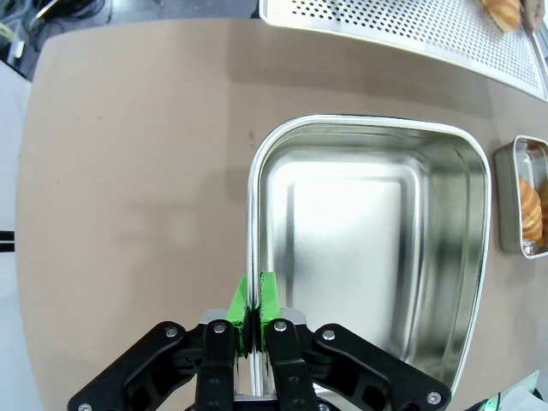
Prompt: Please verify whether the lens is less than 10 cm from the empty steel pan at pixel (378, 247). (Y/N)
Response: N

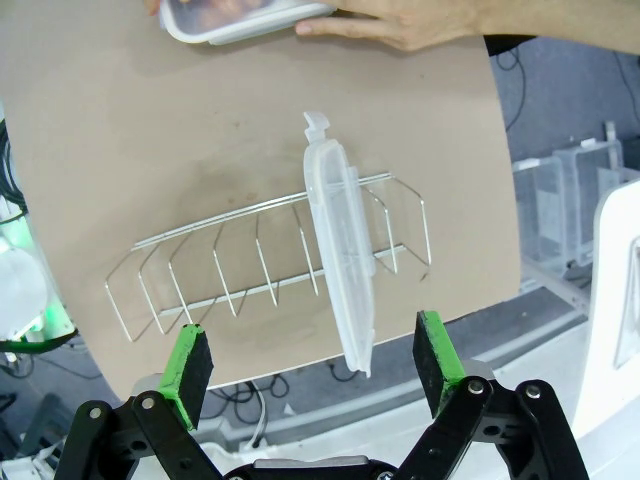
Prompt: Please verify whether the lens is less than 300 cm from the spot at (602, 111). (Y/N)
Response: Y

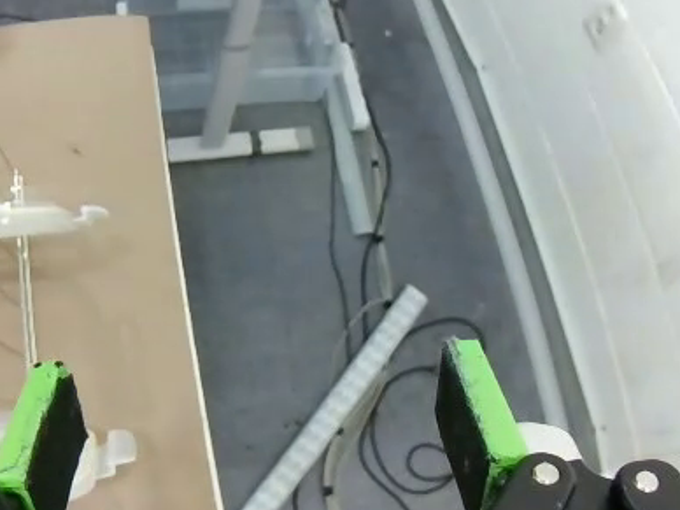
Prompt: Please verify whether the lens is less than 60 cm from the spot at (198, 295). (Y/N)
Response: N

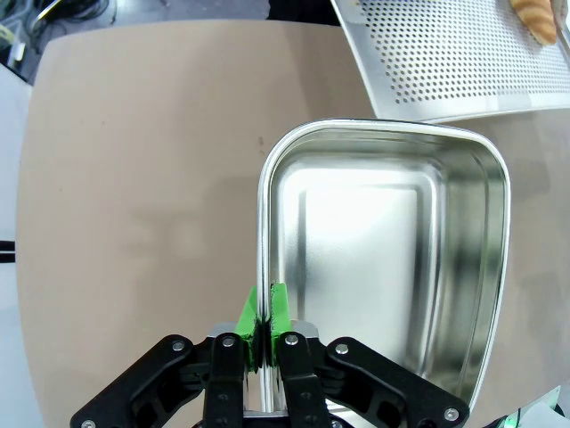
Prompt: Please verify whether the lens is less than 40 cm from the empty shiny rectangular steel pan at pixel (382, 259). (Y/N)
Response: Y

